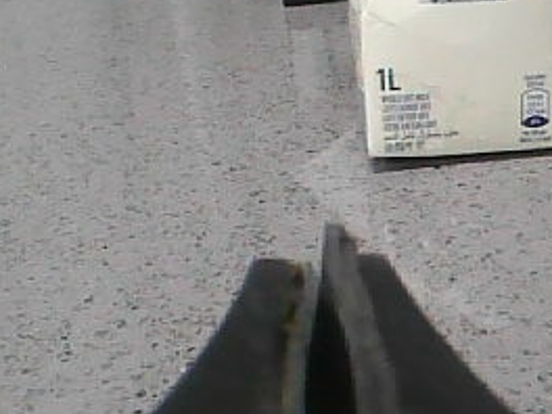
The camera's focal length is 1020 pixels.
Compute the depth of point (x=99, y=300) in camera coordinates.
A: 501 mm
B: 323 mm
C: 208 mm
B
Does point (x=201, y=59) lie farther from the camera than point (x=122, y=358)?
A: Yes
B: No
A
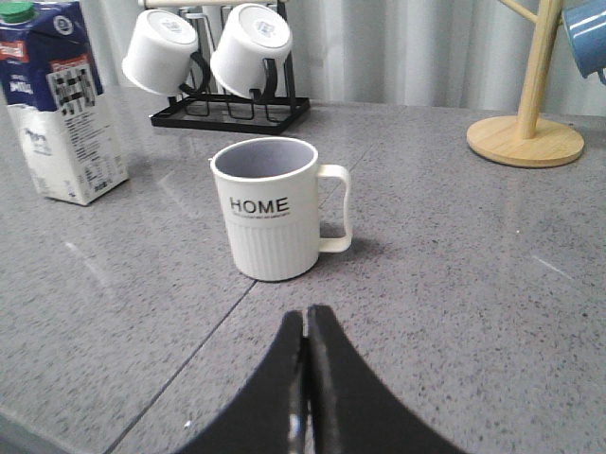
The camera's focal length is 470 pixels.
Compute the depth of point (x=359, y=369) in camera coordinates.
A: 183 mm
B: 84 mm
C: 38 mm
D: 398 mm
B
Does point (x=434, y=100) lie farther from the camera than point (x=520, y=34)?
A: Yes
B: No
A
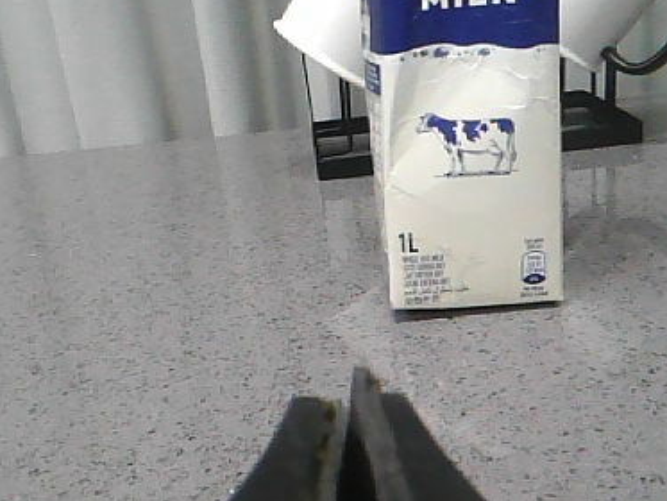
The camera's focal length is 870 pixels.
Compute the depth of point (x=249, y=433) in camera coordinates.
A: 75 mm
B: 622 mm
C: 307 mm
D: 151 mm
C
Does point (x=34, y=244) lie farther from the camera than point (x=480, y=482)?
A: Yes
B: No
A
